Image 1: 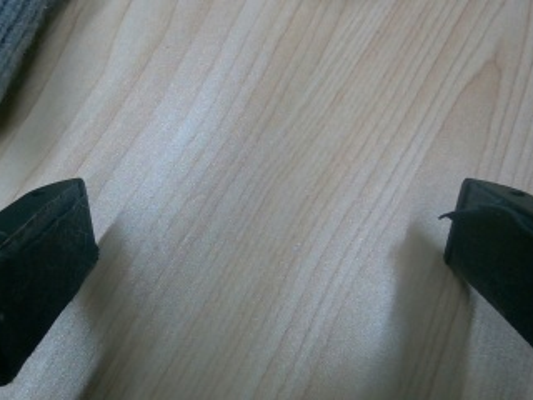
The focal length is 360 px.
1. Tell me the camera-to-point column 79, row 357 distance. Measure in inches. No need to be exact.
3
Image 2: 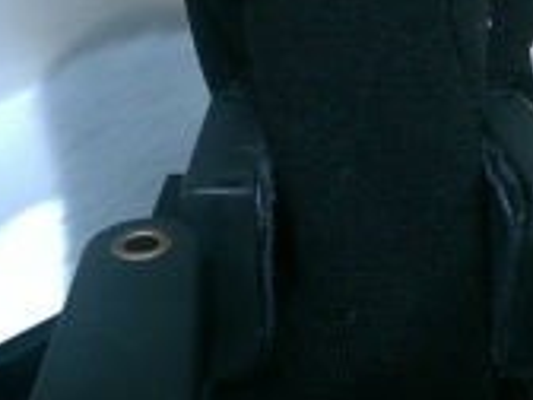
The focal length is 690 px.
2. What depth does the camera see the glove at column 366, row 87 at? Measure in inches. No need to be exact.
4
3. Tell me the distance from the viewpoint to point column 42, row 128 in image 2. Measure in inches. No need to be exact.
12
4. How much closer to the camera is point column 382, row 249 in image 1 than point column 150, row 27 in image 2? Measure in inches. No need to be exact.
8
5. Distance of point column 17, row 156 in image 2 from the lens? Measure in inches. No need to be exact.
12
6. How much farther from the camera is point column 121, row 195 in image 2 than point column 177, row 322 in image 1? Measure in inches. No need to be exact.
8
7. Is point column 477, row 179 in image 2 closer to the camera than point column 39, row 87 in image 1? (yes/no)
Yes.
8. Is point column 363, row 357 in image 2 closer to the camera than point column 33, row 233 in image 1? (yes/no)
No.
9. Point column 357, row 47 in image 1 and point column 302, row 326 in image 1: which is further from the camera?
point column 357, row 47 in image 1
